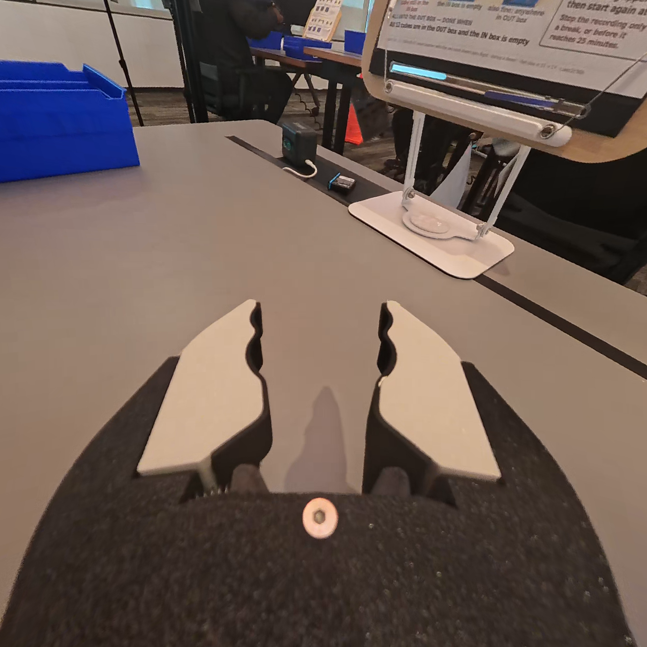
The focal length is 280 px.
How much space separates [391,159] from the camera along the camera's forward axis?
303.6cm

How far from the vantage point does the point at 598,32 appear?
0.229 meters

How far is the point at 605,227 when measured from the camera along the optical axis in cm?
88.0

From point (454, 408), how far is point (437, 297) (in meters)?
0.274

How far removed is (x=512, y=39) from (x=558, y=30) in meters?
0.035

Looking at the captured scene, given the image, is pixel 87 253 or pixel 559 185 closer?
pixel 87 253

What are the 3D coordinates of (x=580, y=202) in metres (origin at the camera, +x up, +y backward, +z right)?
(0.379, -0.888, 0.807)

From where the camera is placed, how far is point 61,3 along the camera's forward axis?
306.7 cm

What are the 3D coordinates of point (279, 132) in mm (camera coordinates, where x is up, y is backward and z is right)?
(483, -710, -111)

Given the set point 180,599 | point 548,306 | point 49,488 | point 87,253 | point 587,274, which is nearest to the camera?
point 180,599

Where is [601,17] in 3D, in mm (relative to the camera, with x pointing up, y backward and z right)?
(244, -225, 221)

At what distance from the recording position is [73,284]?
272 millimetres

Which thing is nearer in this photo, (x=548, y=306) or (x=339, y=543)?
(x=339, y=543)

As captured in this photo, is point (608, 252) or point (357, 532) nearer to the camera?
point (357, 532)

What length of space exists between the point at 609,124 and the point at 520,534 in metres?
0.352

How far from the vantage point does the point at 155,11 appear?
3644 mm

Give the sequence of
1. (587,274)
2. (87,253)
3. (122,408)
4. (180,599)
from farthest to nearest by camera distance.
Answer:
(587,274)
(87,253)
(122,408)
(180,599)

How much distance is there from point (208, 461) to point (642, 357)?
43.0 centimetres

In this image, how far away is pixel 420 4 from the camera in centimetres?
30.5

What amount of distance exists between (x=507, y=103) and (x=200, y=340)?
14.54 inches

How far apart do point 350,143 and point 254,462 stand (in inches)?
158.98

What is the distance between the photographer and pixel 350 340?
10.46 inches

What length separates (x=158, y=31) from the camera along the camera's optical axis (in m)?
3.745
